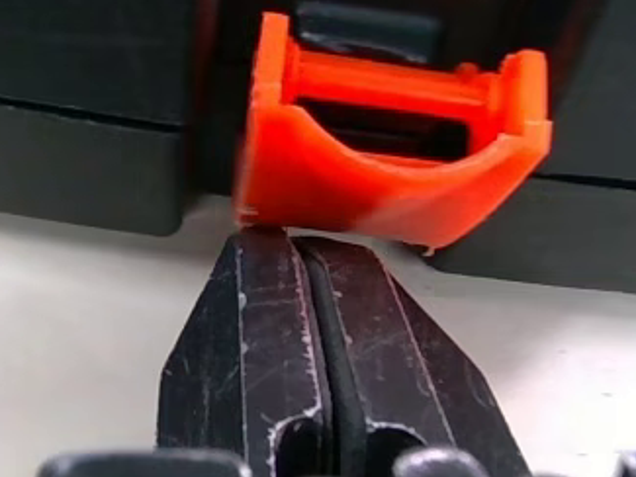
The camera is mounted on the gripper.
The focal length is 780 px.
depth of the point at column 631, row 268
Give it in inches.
4.4

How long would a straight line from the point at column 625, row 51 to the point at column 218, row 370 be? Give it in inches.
1.9

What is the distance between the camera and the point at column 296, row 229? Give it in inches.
3.3

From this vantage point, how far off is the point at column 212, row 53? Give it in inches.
3.2

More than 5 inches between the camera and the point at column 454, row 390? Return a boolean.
false

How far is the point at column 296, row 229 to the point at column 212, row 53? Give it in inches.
0.8

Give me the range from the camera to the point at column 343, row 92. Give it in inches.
2.8

